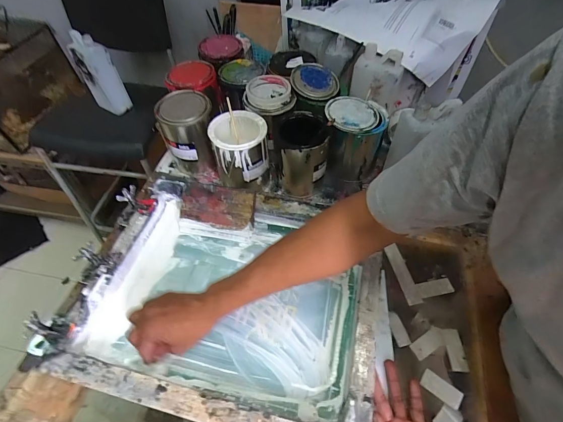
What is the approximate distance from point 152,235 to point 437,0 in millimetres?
793

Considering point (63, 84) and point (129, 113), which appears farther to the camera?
point (63, 84)

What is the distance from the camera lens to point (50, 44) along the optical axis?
1261 millimetres

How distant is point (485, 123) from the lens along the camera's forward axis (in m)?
0.24

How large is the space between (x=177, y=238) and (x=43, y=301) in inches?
51.14

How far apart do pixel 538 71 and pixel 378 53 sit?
47.5 centimetres

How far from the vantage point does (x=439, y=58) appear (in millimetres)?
625

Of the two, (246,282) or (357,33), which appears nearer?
(246,282)

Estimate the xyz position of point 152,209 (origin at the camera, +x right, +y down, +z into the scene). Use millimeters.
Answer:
(-244, -3, 603)

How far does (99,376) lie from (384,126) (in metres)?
0.61

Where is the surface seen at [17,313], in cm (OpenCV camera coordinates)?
(-119.2, 46.1, 147.3)

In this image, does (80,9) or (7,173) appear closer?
(80,9)

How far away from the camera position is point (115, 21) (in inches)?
43.17

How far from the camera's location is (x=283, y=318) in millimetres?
492

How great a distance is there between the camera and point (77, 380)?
439 mm

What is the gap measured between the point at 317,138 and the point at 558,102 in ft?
1.32

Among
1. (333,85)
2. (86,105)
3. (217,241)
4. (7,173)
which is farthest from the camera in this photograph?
(7,173)

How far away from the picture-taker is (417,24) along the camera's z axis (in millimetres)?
619

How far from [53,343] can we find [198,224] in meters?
0.27

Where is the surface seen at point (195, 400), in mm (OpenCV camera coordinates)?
(-108, 240, 406)

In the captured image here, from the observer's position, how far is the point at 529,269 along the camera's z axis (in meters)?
0.26

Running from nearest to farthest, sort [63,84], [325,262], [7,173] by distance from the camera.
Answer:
[325,262] → [63,84] → [7,173]

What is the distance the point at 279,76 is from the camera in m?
0.67
